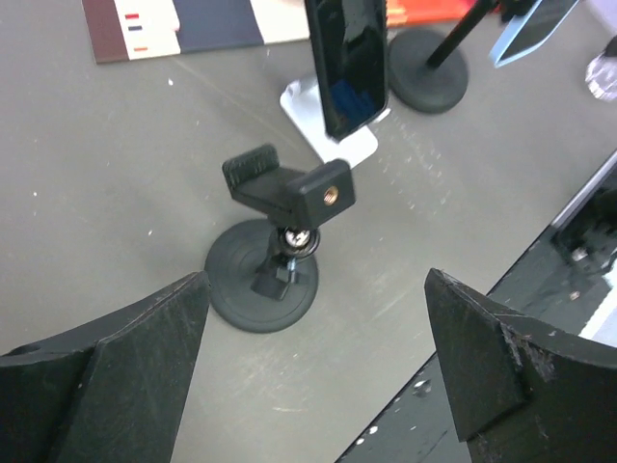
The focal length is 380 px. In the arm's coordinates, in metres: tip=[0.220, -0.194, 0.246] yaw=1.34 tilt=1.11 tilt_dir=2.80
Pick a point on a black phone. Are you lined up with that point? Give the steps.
Black phone: at (348, 28)
Where the gripper would land, going straight down: (286, 293)
Offset right in the picture ≈ 0.047 m
Offset up in the picture ≈ 0.207 m
Picture right, in the arm's axes = (cos(yaw), sin(yaw)) = (cos(1.34), sin(1.34)) = (0.229, 0.973)
Picture up, in the arm's axes = (-sin(yaw), cos(yaw)) = (-0.973, 0.229)
Move = offset right × picture right + offset up × picture up = 0.047 × (0.229, 0.973) + 0.207 × (-0.973, 0.229) = (-0.191, 0.093) m
New position = tip + move = (0.220, -0.194) + (-0.191, 0.093) = (0.029, -0.101) m
Distance to move = √((-0.191)² + 0.093²) = 0.212 m
Lined up (within 0.02 m)? 0.212 ≥ 0.02, so no
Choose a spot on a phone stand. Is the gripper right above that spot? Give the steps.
Phone stand: at (301, 100)
Where the gripper would land, going straight down: (286, 293)
Offset right in the picture ≈ 0.031 m
Offset up in the picture ≈ 0.218 m
Picture right, in the arm's axes = (cos(yaw), sin(yaw)) = (cos(1.34), sin(1.34)) = (0.229, 0.973)
Picture up, in the arm's axes = (-sin(yaw), cos(yaw)) = (-0.973, 0.229)
Move = offset right × picture right + offset up × picture up = 0.031 × (0.229, 0.973) + 0.218 × (-0.973, 0.229) = (-0.205, 0.080) m
New position = tip + move = (0.220, -0.194) + (-0.205, 0.080) = (0.015, -0.114) m
Distance to move = √((-0.205)² + 0.080²) = 0.220 m
Lined up (within 0.02 m)? 0.220 ≥ 0.02, so no
